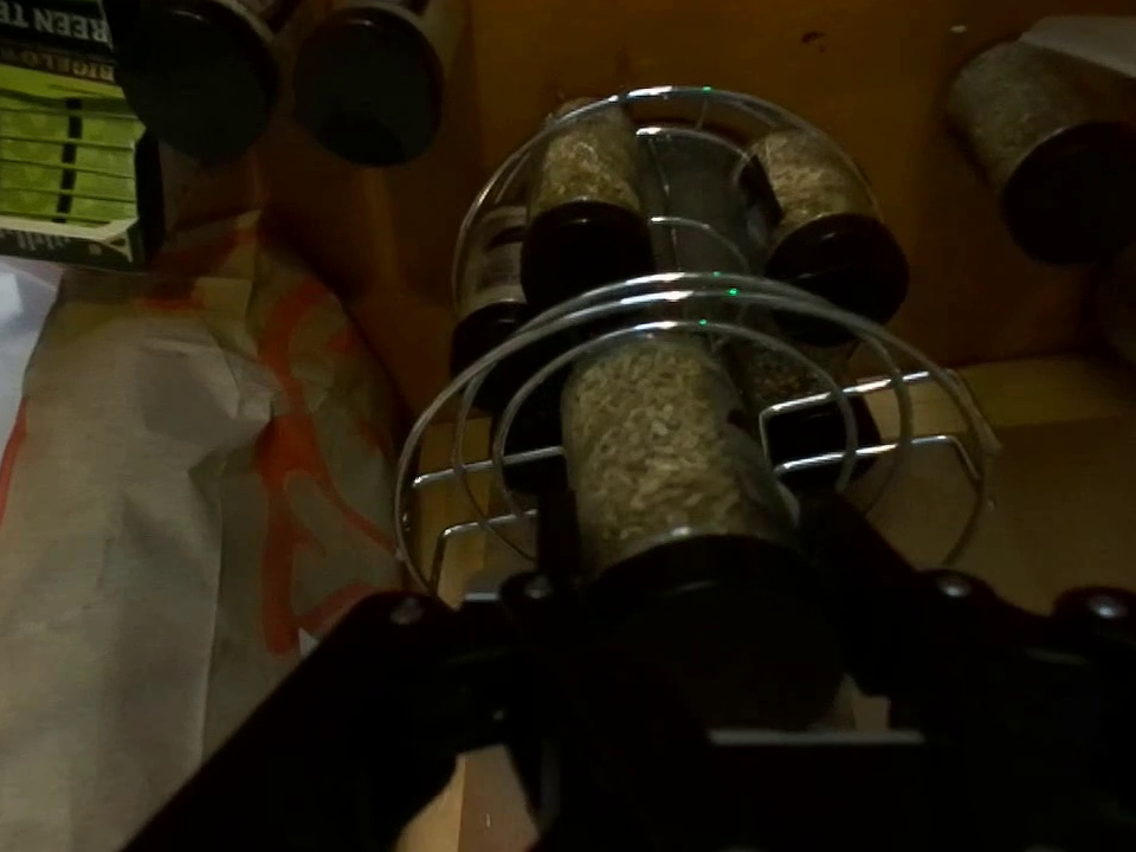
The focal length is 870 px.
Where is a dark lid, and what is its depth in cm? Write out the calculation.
Position in the image: (370, 72)
Edges: (295, 80), (441, 92)
Span in pixels = sqrt((441 - 295)**2 + (92 - 80)**2) = 146 px
Actual span ~ 4.4 cm
Distance = focal length * actual span / span in pixels = 870 * 4.4 / 146 = 26.2 cm
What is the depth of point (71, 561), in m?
0.260
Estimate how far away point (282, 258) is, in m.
0.373
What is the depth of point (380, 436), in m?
0.388
